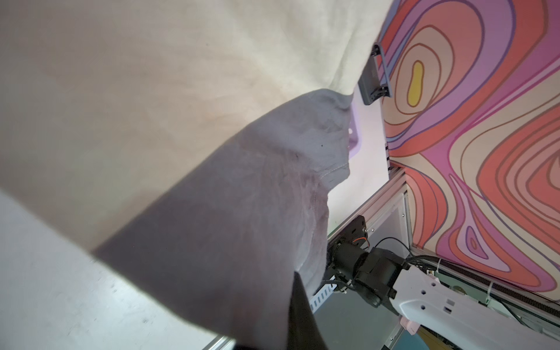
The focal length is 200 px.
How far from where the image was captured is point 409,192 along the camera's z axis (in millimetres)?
580

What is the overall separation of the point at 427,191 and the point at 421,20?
383 millimetres

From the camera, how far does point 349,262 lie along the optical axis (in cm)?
37.9

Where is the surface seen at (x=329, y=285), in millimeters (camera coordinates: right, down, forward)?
(113, 240, 445)

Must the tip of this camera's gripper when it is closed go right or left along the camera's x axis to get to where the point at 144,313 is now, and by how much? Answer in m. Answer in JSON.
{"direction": "left", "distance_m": 0.174}

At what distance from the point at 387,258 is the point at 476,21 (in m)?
0.412

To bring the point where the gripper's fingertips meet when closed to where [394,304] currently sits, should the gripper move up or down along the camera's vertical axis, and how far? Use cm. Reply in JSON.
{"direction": "down", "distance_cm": 13.7}

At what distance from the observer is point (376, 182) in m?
0.494

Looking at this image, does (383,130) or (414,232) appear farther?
(414,232)

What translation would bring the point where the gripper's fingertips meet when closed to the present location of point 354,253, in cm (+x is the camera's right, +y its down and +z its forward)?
(14.7, 9.9, 29.3)

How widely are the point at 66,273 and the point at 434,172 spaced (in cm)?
69.2

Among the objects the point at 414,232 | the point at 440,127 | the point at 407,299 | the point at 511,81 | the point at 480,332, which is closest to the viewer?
the point at 480,332

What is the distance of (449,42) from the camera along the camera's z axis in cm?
37.3

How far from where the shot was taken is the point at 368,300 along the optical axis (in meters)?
0.333

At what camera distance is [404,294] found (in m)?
0.289

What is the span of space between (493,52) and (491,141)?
152 millimetres

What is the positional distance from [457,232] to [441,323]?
0.376m

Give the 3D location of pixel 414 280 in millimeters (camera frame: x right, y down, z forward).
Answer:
(203, 152, 295)

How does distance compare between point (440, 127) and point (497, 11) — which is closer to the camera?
point (497, 11)

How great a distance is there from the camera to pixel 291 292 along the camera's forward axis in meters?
0.069

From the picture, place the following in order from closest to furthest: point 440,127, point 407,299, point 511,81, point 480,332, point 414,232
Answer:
point 480,332 → point 407,299 → point 511,81 → point 440,127 → point 414,232

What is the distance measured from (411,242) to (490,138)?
1.269 feet

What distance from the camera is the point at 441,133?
0.446m

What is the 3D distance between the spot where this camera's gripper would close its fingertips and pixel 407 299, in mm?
291

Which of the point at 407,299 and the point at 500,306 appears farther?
the point at 500,306

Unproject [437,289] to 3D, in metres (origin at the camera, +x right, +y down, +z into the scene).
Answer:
(0.221, 0.154, 0.274)

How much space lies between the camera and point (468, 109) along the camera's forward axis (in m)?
0.390
